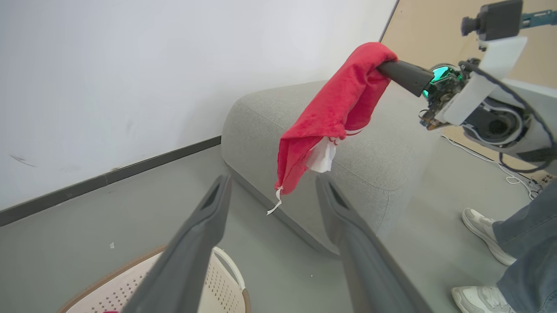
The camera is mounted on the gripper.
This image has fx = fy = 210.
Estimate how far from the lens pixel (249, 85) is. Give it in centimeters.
Roughly 93.8 cm
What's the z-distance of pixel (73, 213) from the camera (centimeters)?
Roughly 58.8 cm
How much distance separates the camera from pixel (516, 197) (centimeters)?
Roughly 117.7 cm
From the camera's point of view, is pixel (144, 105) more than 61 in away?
No
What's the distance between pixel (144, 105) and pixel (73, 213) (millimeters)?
Roughly 365 mm
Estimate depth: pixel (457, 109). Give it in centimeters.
Roughly 20.2 cm
